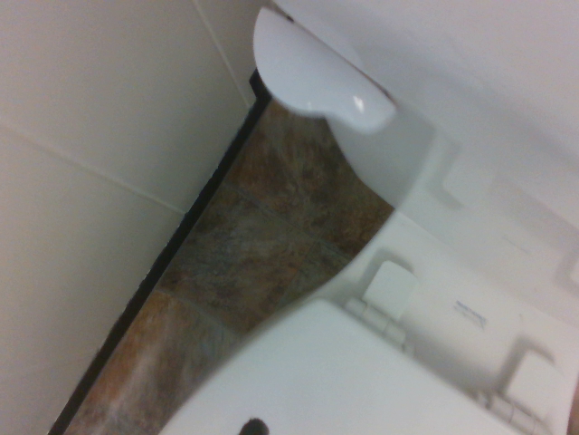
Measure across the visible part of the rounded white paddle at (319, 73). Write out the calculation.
Physical size ≈ 3.2 cm
Edge pixels: (292, 111), (335, 52)
Apparent size = sqrt((335 - 292)^2 + (111 - 52)^2) = 73 px
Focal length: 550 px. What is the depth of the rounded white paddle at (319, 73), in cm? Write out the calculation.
Depth = focal length * physical size / apparent size = 550 * 3.2 / 73 = 24.1 cm
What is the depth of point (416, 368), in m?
0.43
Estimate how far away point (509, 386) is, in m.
0.47
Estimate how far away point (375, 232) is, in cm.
81.6
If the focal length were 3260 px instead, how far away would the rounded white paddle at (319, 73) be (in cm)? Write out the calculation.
Depth = focal length * physical size / apparent size = 3260 * 3.2 / 73 = 142.9 cm
